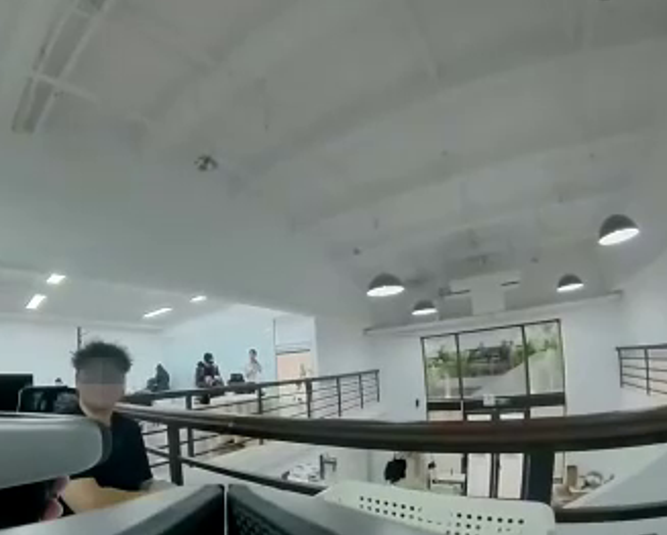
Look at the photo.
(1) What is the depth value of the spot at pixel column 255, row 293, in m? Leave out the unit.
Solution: 4.10
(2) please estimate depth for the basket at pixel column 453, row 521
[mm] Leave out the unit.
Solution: 393
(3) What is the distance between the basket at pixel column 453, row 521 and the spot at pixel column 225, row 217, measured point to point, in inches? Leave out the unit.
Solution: 151
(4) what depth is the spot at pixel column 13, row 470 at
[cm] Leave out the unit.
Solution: 6
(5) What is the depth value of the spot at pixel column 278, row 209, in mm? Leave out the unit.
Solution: 4570
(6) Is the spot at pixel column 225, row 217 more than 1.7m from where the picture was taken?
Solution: Yep.
